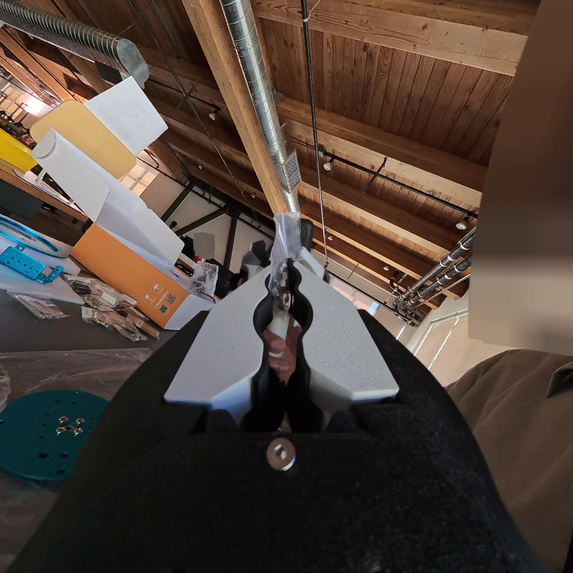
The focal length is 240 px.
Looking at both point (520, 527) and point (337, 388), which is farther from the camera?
point (520, 527)

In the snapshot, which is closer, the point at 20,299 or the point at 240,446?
the point at 240,446

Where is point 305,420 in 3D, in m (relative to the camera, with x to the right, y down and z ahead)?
(0.014, 0.097, 0.174)

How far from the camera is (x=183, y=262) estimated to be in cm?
295.4

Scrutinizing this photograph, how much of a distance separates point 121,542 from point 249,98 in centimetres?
397.7

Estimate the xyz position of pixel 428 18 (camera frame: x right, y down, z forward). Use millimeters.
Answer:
(975, -1840, 1648)

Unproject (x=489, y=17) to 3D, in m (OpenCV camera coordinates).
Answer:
(1.304, -1.723, 1.541)

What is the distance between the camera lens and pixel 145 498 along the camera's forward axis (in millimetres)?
44

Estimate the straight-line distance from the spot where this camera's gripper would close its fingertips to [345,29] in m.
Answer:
2.853

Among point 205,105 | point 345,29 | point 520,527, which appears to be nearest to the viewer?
point 520,527

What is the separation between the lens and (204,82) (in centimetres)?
375.1

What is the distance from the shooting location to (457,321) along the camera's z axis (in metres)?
4.165

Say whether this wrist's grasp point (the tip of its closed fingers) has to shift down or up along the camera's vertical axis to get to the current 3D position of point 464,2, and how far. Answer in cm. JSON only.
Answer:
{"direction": "up", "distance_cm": 189.3}

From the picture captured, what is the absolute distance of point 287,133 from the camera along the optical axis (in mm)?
3904

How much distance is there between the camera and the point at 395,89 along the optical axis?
2.449 m

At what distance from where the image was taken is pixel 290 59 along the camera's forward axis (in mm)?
2870

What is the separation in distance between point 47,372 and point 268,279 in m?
0.231

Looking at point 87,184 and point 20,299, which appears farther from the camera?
point 87,184

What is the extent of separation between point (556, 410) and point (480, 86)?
2926 millimetres

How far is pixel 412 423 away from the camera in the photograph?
59 mm

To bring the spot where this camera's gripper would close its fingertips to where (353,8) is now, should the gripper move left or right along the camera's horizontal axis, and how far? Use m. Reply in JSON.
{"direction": "right", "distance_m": 0.514}

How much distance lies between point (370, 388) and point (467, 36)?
2.594 metres

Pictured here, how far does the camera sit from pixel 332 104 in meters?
3.037

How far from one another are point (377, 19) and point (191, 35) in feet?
10.188

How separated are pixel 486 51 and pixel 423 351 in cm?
441.1

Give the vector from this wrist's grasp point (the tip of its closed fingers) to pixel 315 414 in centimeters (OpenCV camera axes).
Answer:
(2.2, 11.1, 2.9)

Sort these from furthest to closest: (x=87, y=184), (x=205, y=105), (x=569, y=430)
(x=205, y=105) → (x=87, y=184) → (x=569, y=430)
